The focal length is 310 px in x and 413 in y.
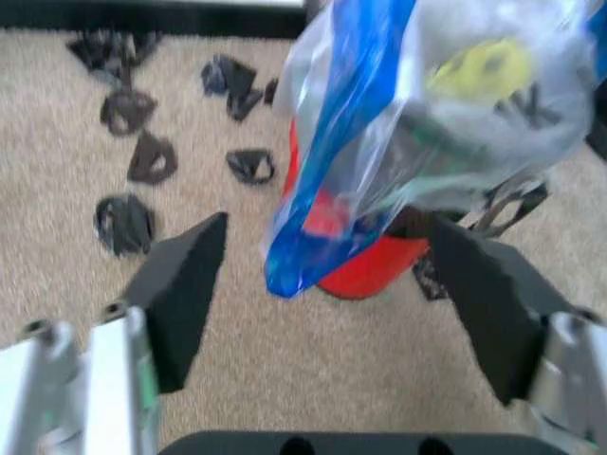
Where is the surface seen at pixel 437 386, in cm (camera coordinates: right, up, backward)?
(17.5, -15.2, -39.6)

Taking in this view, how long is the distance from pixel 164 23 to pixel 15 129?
0.762 feet

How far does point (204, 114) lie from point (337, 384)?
0.344 metres

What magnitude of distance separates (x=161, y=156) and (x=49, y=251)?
0.502ft

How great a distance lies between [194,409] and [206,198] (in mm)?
197

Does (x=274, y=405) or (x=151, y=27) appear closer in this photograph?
(x=274, y=405)

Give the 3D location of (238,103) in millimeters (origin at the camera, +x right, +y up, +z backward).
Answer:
(-101, 148, -485)

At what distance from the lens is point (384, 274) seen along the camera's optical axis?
1.097ft

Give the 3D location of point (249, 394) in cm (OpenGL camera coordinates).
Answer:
(-5.9, -13.9, -34.5)

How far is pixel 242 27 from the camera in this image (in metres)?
0.529

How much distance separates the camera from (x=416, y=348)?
40.9 centimetres

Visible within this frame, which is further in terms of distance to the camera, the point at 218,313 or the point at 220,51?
the point at 220,51

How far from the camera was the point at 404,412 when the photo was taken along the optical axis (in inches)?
14.75

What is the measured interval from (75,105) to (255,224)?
0.278 m

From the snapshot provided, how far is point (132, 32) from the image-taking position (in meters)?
0.483

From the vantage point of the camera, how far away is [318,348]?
1.246 ft

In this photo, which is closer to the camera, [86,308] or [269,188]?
[86,308]

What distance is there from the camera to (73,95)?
426 mm

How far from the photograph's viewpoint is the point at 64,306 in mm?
331

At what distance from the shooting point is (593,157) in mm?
652

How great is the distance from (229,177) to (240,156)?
0.031m
